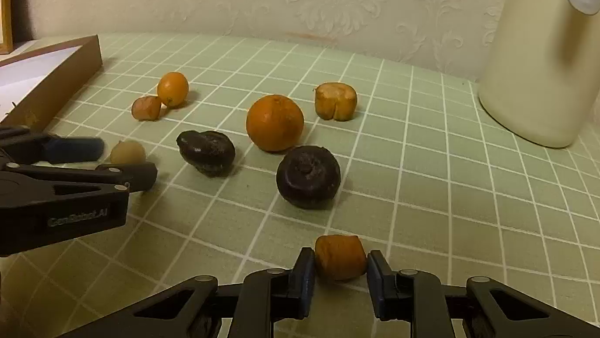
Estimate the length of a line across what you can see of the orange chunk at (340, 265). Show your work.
Physical span ≈ 2.3 cm
Edge pixels: (340, 234), (340, 282)
Span in pixels = 282 − 234 = 48 px
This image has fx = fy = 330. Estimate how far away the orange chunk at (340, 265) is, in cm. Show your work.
Distance from the camera = focal length × physical span / span in pixels = 330 × 2.3 / 48 = 15.8 cm
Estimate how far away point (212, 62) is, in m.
0.354
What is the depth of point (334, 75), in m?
0.349
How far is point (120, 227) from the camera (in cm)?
17.4
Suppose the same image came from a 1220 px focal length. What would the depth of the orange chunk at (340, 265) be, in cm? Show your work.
Distance from the camera = focal length × physical span / span in pixels = 1220 × 2.3 / 48 = 58.5 cm
